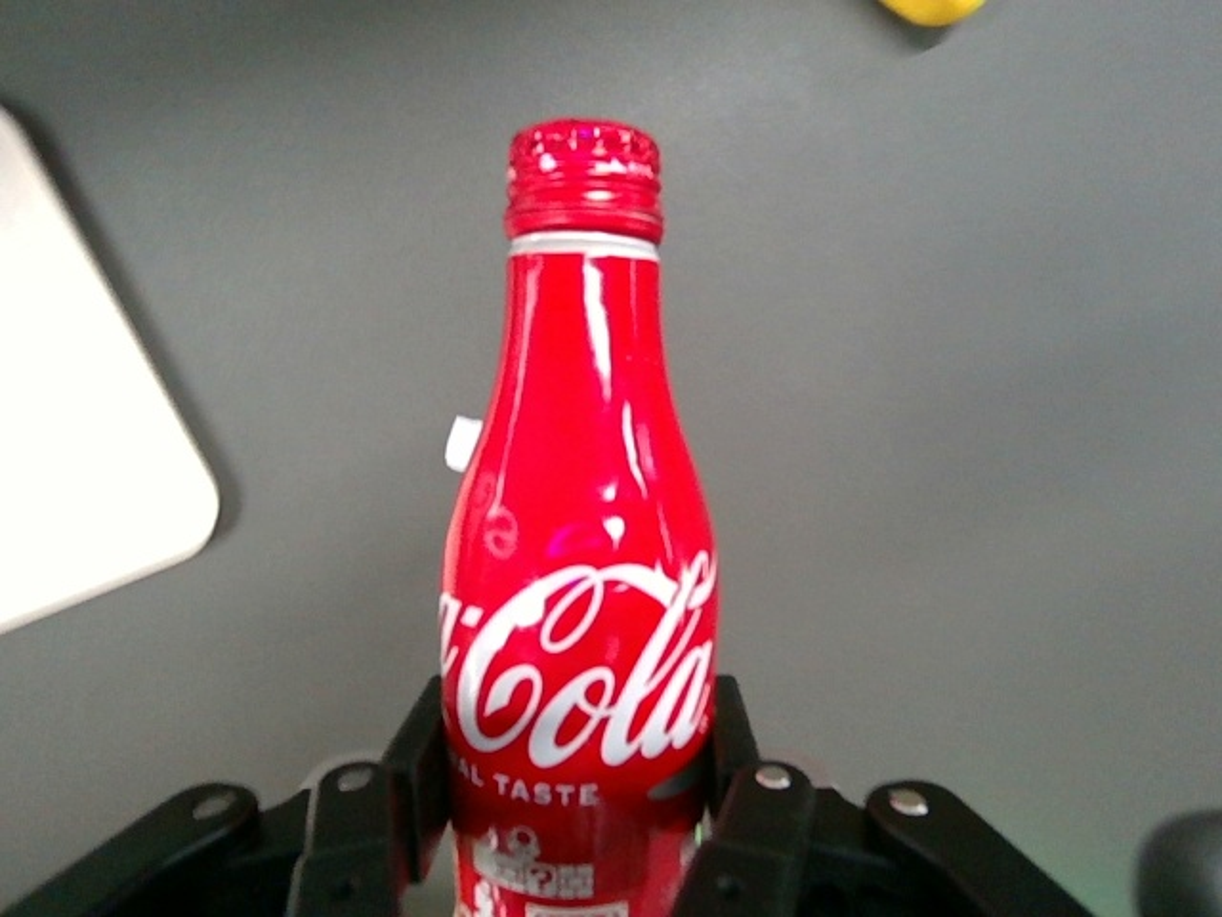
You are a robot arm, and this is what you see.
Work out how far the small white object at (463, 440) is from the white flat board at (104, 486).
212 mm
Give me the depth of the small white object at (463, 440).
454 mm
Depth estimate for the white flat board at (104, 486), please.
431 mm
